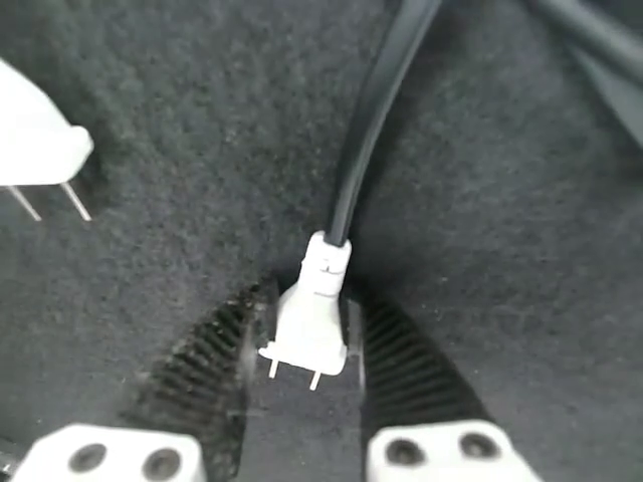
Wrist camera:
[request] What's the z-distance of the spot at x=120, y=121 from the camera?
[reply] Around 9.5 cm
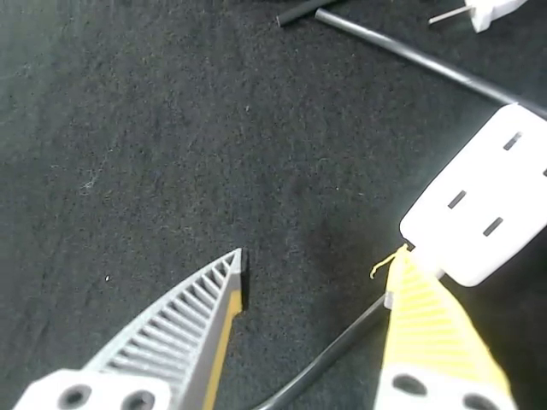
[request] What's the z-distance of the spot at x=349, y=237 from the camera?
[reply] Around 14.7 cm
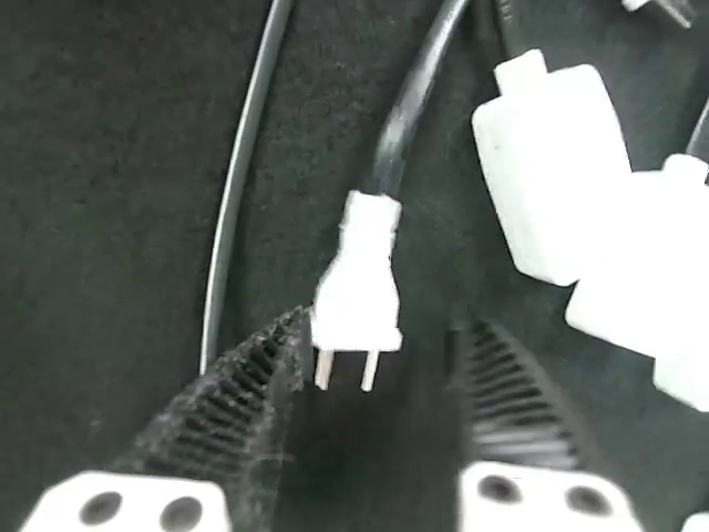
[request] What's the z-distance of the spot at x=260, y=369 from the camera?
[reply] Around 10.6 cm
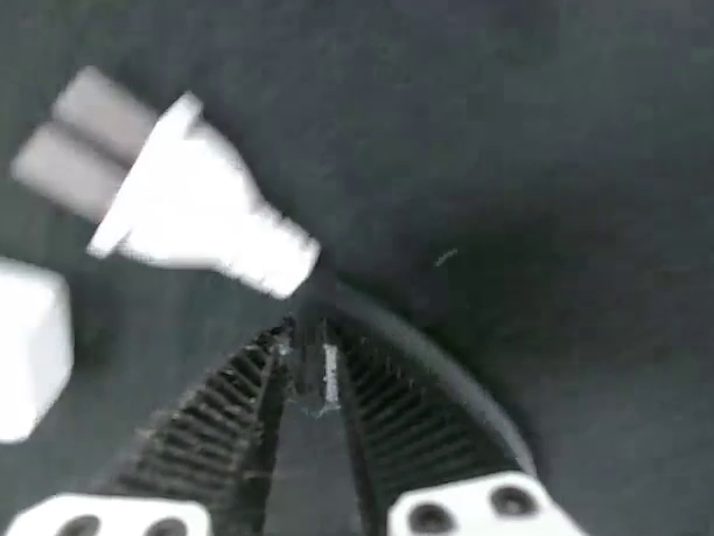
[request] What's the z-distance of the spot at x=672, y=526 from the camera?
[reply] Around 16.0 cm
